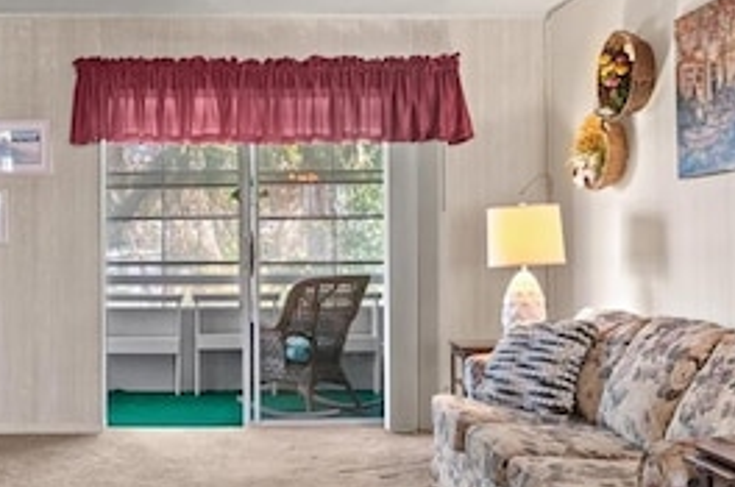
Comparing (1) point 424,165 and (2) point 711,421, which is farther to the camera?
(1) point 424,165

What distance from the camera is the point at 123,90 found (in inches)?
234

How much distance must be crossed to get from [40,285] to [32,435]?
918 millimetres

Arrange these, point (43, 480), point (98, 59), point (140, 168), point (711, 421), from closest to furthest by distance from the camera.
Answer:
point (711, 421)
point (43, 480)
point (98, 59)
point (140, 168)

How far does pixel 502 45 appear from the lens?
6445mm

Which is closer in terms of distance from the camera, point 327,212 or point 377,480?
point 377,480

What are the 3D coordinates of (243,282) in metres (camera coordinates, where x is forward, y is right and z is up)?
(6.49, -0.81, -0.25)

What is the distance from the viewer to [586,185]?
552 cm

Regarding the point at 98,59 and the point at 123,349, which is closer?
the point at 98,59

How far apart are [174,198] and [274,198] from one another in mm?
1027

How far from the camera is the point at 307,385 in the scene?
22.1ft

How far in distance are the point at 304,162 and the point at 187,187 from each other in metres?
1.07

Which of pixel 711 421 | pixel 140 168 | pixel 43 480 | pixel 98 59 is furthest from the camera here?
pixel 140 168

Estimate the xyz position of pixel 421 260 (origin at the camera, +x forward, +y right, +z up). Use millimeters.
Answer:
(6526, 326, -104)

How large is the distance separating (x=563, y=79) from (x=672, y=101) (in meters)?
1.51

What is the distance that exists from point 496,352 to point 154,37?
2.86 metres

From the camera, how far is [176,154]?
7.24m

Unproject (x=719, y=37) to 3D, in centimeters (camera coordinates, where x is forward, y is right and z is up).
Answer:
(420, 137, 82)

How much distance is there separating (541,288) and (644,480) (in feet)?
10.5

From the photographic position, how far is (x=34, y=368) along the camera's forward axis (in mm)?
6010

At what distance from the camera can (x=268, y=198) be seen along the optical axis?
6640mm

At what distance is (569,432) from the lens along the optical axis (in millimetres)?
4144

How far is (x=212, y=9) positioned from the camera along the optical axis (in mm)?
5973
